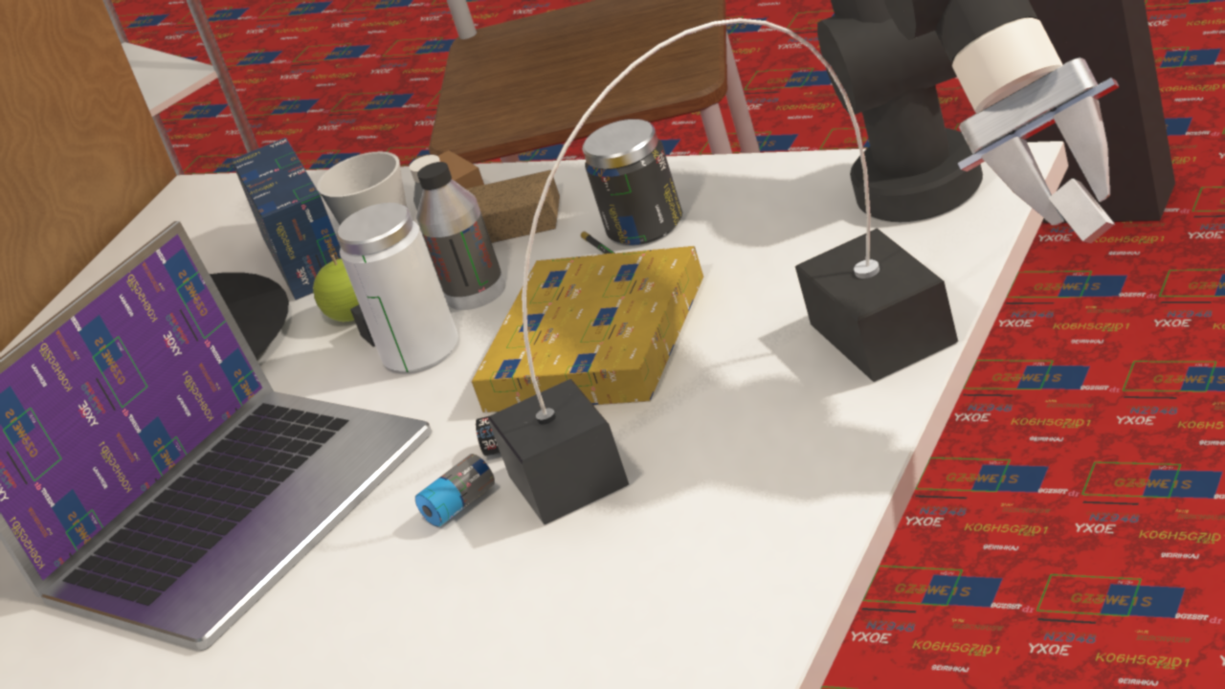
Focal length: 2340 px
[request] Looking at this photo, what's the depth of the box at pixel (x=517, y=206)? Report lengths in meters.
[reply] 2.31
[request] i need the depth for the surface at (x=114, y=262)
Report lengths in meters.
[reply] 2.53
[request] In terms of distance to the camera, which is greater: the surface at (x=717, y=57) or the bottle at pixel (x=457, y=240)?
[reply] surface at (x=717, y=57)
[request] Compare the depth of the surface at (x=115, y=427) and the block at pixel (x=1081, y=211); which is closer to the camera?
[reply] block at pixel (x=1081, y=211)
[request] The battery at pixel (x=455, y=490) to the surface at (x=936, y=56), how far? Report lengths in meters.
[reply] 0.58
[request] Give the 3D distance separating the box at pixel (x=517, y=206) and the block at pixel (x=1081, y=211). Report lengths in meters.
[reply] 0.76
[request] Compare the battery at pixel (x=455, y=490) with the surface at (x=210, y=268): which one is closer to the camera?
[reply] battery at pixel (x=455, y=490)
[request] Can you tell how far the surface at (x=807, y=321) is from the camera? Report lengths in meters.
[reply] 2.05
